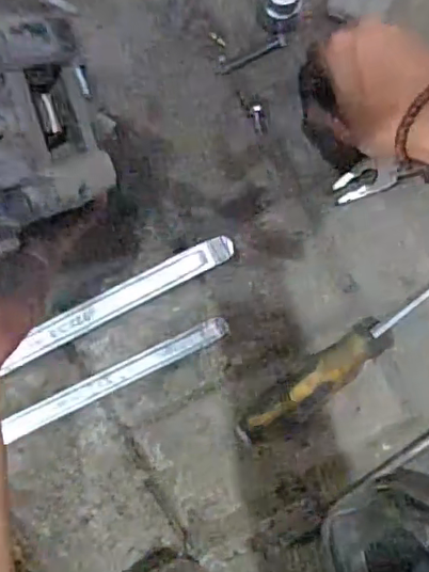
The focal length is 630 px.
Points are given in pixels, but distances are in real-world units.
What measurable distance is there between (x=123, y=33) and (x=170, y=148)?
0.093 m

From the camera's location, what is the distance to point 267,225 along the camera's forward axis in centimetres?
49.1

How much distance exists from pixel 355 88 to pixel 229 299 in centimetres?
18.3

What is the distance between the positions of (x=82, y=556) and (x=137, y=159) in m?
0.313

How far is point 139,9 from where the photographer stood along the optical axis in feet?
1.604

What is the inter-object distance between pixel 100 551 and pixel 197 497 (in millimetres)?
86

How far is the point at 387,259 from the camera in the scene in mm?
491

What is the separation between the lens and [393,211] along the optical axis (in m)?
0.488

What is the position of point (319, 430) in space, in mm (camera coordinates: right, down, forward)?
(86, 118, 501)

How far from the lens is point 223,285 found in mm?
492

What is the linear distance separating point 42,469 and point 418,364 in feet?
1.021

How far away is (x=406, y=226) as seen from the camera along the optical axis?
1.604 feet

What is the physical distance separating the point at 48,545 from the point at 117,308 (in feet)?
0.633

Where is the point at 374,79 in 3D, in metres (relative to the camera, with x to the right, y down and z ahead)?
(0.101, -0.131, 0.396)

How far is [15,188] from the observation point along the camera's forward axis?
0.875 feet

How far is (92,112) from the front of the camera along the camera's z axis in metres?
0.489

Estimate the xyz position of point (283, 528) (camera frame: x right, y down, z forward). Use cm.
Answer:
(5.6, 19.6, 49.5)

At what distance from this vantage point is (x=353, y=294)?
1.612 feet
